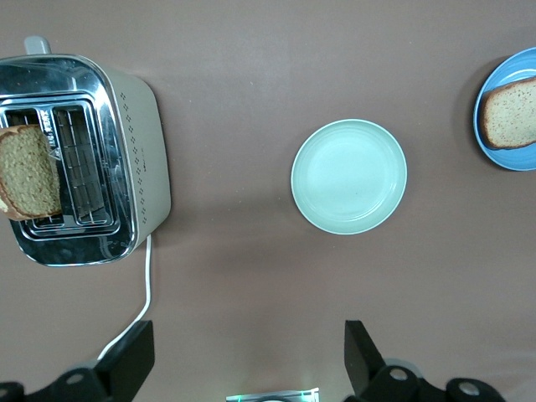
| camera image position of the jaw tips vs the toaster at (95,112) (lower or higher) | Lower. |
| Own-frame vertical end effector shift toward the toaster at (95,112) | Up. |
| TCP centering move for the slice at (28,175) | Left: 27 cm / up: 8 cm. |
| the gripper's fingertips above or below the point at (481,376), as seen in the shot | Above. |
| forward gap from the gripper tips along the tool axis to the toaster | 21 cm. |
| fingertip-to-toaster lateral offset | Left: 19 cm. |
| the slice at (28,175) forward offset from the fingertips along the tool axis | 21 cm. |
